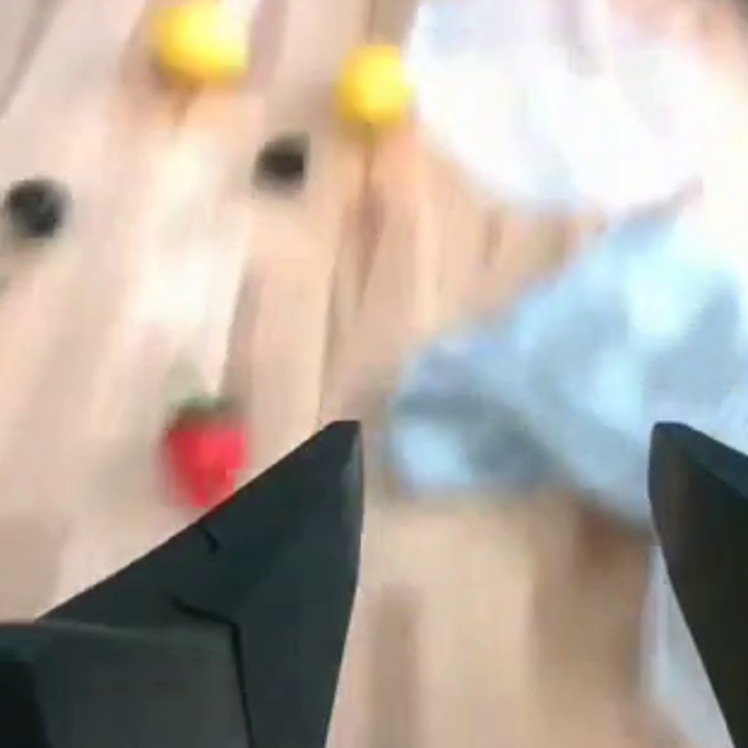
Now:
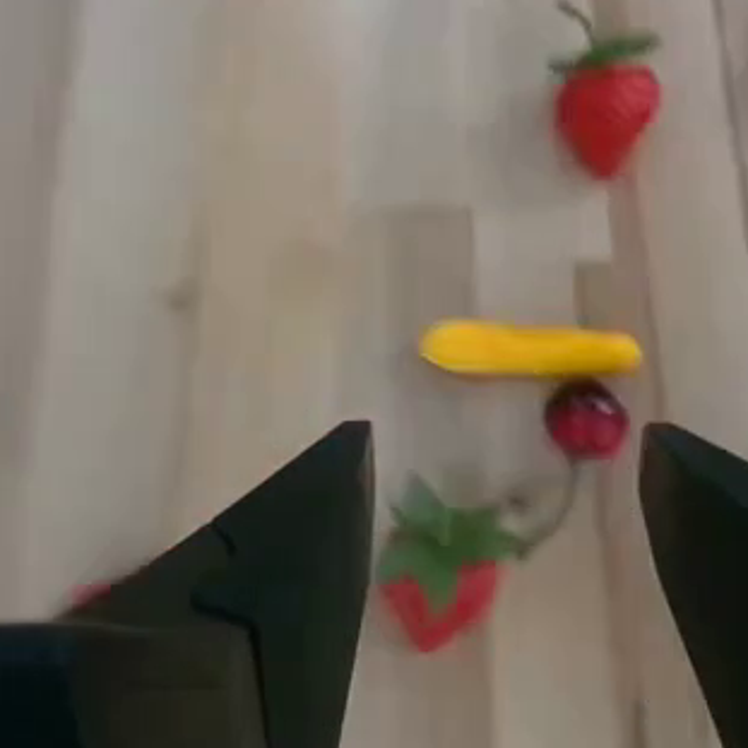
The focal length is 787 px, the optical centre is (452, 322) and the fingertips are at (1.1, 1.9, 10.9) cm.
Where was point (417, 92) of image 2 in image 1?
[57, 420]
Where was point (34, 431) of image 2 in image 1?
out of view
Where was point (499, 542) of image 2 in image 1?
out of view
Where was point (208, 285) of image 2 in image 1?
out of view
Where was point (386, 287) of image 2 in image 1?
out of view
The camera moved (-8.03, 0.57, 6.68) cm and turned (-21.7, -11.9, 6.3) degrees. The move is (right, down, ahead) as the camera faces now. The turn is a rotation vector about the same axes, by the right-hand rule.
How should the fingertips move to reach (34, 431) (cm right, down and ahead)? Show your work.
In image 1: out of view, so can't triangulate
Depth ≈ 23.6 cm
Right of the camera = (x − centre x) × depth ÷ focal length = (34 − 452) × 23.6 ÷ 787 = -12.5 cm
Down from the camera = (y − centre y) × depth ÷ focal length = (431 − 322) × 23.6 ÷ 787 = 3.3 cm
Offset = (right, down, depth) − fingertips = (-12.5, 3.3, 23.6) − (1.1, 1.9, 10.9) = (-13.6, 1.4, 12.7) cm
Would the fingertips close on that exact spot? no
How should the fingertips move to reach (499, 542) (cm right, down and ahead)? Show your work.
In image 1: out of view, so can't triangulate
Depth ≈ 19.9 cm
Right of the camera = (x − centre x) × depth ÷ focal length = (499 − 452) × 19.9 ÷ 787 = 1.2 cm
Down from the camera = (y − centre y) × depth ÷ focal length = (542 − 322) × 19.9 ÷ 787 = 5.6 cm
Offset = (right, down, depth) − fingertips = (1.2, 5.6, 19.9) − (1.1, 1.9, 10.9) = (0.1, 3.7, 9.0) cm
Would the fingertips close on that exact spot? no
